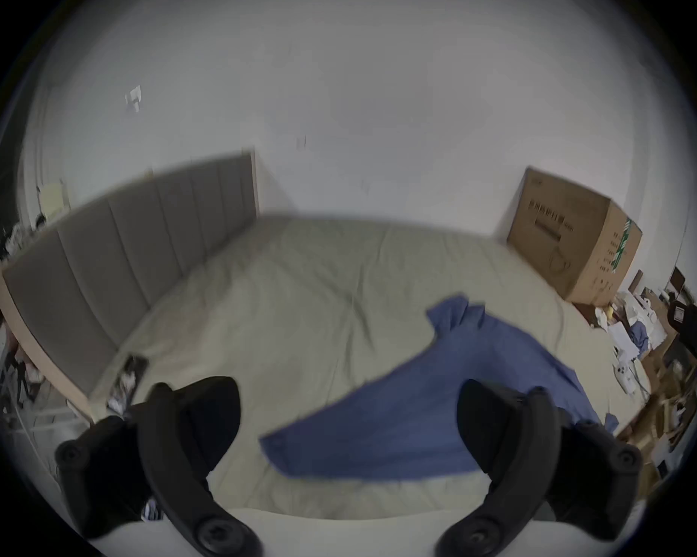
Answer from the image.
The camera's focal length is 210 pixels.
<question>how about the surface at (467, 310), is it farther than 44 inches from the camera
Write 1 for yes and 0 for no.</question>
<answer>0</answer>
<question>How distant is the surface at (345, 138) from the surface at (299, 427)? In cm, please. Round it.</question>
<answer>approximately 109 centimeters</answer>
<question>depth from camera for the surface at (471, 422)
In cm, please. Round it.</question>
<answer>approximately 7 centimeters</answer>
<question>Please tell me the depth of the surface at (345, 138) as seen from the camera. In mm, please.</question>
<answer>approximately 885 millimeters</answer>
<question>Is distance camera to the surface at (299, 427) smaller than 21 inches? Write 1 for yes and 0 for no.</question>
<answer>1</answer>
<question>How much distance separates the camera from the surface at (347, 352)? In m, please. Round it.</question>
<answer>approximately 0.40 meters</answer>
